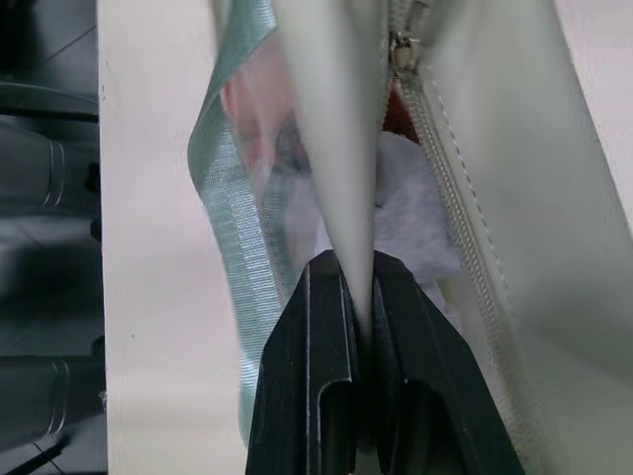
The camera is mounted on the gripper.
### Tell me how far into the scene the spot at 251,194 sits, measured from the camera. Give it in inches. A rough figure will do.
~5 inches

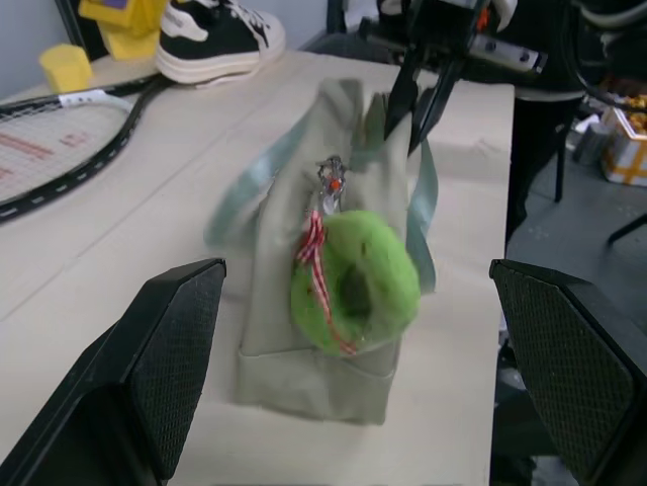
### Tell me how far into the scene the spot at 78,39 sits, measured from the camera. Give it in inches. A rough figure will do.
~35 inches

